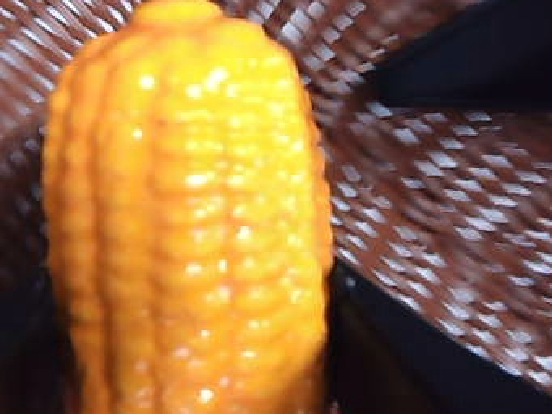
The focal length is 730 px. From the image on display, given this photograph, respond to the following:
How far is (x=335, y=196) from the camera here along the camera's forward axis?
24.6 centimetres

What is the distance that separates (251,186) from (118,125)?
0.071 feet

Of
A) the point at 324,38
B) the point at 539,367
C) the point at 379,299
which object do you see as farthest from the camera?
the point at 539,367

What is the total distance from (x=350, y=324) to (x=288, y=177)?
24 millimetres

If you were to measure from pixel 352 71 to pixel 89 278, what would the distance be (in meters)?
0.132

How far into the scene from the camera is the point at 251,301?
4.31 inches

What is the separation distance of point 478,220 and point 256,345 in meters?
0.137

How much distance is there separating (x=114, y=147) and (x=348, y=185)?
147mm

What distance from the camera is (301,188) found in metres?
0.116

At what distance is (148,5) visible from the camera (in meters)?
0.125

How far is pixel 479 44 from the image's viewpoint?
163 millimetres

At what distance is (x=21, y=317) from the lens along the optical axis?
0.104 meters

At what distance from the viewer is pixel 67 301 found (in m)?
0.114

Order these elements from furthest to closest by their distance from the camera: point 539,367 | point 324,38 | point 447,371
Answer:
1. point 539,367
2. point 324,38
3. point 447,371

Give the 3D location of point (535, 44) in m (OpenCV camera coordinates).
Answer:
(0.053, -0.034, 0.155)

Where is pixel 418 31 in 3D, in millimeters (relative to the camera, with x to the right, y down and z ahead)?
(38, -47, 200)

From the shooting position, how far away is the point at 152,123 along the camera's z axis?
105 mm

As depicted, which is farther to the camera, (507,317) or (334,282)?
(507,317)

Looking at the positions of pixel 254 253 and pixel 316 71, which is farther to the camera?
pixel 316 71

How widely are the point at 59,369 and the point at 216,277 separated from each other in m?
0.033

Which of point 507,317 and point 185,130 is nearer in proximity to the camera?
point 185,130

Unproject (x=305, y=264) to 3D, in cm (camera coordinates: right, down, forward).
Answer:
(0.4, 0.9, 11.6)

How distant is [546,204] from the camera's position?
8.40 inches
